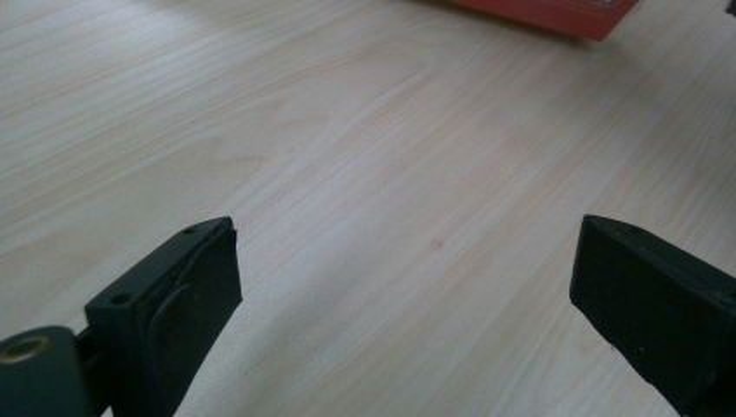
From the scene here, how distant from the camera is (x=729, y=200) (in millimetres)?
225

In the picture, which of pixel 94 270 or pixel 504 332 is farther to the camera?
pixel 504 332

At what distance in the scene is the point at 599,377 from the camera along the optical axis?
0.169 m

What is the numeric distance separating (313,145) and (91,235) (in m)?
0.103

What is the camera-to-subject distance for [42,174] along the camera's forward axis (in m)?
0.160

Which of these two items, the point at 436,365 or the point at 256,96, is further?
the point at 256,96

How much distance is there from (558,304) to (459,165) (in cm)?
8.3

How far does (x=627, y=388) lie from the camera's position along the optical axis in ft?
0.555

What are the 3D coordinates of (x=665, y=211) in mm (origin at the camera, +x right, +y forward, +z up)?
(170, 214, -1)

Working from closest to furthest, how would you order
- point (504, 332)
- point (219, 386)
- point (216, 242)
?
point (216, 242) < point (219, 386) < point (504, 332)

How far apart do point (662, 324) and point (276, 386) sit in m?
0.126

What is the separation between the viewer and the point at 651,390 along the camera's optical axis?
0.171 meters

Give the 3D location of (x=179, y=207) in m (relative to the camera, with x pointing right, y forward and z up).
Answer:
(-0.083, 0.165, 0.001)

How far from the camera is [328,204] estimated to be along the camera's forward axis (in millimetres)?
178

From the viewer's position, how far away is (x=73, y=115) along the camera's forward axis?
0.172 m

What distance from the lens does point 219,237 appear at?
0.282 ft

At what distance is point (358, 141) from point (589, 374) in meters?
0.154

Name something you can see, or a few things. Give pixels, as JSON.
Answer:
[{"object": "box", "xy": [554, 14]}]
